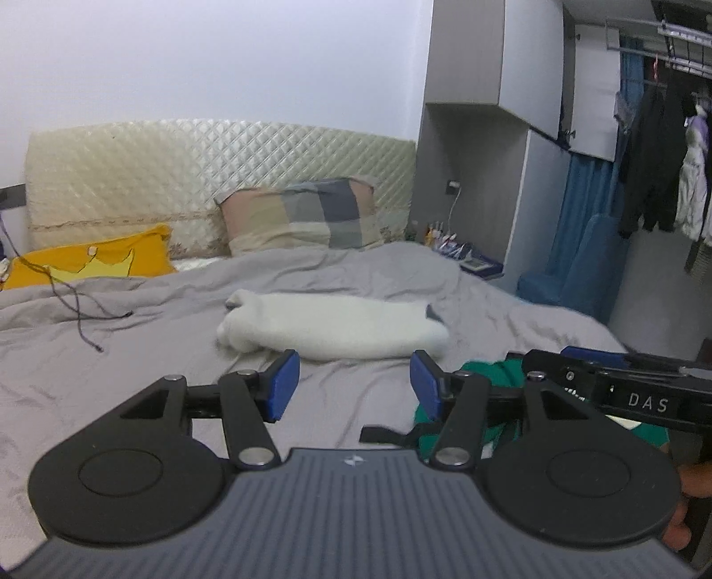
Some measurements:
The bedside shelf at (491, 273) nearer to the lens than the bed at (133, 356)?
No.
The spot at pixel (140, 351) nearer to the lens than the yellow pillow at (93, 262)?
Yes.
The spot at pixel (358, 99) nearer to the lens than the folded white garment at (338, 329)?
No.
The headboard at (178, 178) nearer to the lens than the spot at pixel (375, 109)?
Yes.
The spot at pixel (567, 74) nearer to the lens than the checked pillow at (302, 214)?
No.
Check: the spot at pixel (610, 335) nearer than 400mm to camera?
No.
